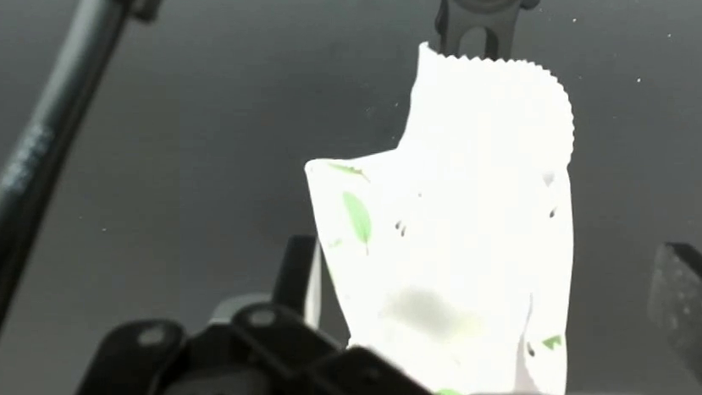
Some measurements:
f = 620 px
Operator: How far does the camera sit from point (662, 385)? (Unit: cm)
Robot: 45.6
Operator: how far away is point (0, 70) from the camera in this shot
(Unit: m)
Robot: 0.418
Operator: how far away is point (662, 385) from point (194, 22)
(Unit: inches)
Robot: 16.5
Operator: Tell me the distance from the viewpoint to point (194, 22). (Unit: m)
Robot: 0.397
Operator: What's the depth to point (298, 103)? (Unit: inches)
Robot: 16.1
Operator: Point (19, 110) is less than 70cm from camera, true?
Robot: yes
